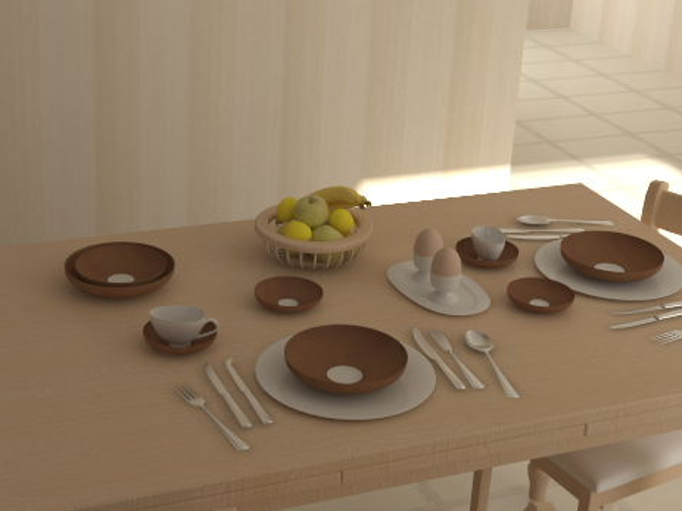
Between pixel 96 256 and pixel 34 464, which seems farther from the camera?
pixel 96 256

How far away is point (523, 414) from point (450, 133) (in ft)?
8.53

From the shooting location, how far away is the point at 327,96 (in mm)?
4358

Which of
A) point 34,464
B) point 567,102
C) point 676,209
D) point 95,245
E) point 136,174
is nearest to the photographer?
point 34,464

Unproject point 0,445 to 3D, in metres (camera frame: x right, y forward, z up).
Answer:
(-0.50, 1.94, -0.28)

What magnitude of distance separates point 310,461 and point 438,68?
2.73 meters

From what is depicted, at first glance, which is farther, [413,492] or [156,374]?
[413,492]

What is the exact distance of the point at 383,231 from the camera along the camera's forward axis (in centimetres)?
274

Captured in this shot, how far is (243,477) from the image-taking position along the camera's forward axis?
190 cm

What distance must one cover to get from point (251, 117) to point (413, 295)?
6.35 ft

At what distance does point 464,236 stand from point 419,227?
100 mm

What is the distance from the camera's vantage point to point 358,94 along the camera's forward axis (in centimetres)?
440

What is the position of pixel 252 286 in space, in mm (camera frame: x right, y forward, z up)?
(-167, 2471, -58)

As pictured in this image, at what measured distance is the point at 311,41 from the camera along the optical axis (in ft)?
13.9

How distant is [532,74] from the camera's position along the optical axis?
6.72m

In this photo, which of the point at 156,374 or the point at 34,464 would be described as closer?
the point at 34,464

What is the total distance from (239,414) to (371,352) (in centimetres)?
30

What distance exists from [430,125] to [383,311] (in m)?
2.24

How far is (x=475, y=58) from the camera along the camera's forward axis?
178 inches

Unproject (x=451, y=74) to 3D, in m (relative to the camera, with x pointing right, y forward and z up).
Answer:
(0.38, 4.51, 0.63)

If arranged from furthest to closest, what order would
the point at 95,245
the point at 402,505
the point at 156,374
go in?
the point at 402,505, the point at 95,245, the point at 156,374

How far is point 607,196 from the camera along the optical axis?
5170mm

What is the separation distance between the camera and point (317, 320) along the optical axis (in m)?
2.36
